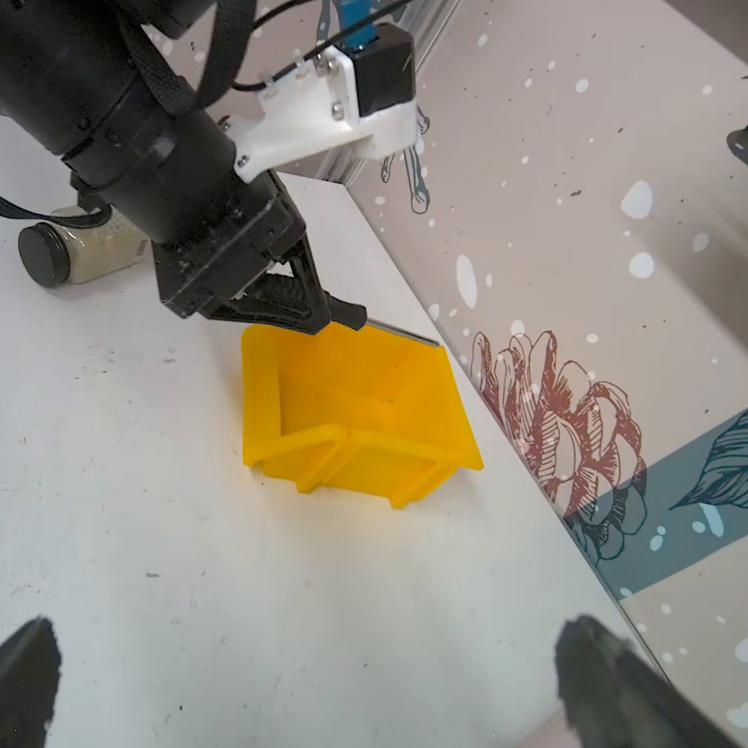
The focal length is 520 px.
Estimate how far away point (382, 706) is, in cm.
33.2
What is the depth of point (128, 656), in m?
0.281
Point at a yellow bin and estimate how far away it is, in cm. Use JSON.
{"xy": [353, 407], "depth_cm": 48.5}
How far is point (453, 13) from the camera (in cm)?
66.4
